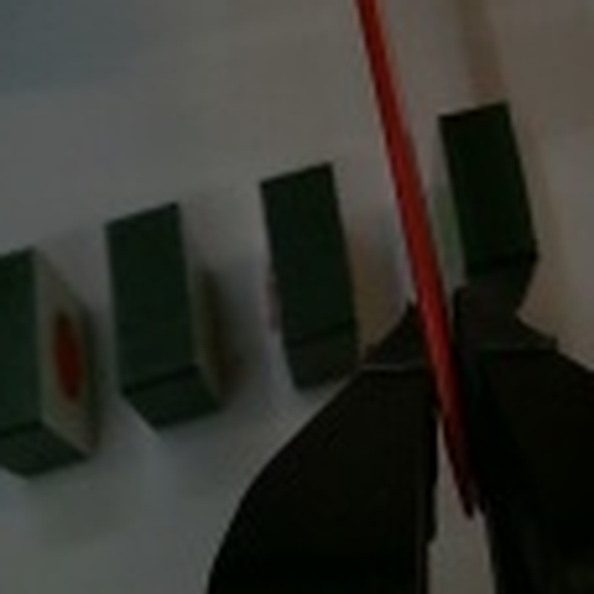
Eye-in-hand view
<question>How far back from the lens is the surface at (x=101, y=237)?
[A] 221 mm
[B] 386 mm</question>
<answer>[A]</answer>
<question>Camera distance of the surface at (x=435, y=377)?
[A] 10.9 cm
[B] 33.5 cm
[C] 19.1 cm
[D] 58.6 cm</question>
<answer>[A]</answer>
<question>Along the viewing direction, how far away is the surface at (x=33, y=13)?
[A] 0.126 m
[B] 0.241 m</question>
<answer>[B]</answer>
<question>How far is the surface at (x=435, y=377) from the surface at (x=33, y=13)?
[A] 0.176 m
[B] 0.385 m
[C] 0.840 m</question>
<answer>[A]</answer>
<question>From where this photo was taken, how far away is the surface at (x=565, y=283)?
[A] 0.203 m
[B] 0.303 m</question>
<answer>[A]</answer>
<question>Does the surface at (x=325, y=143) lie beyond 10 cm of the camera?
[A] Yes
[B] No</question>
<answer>[A]</answer>
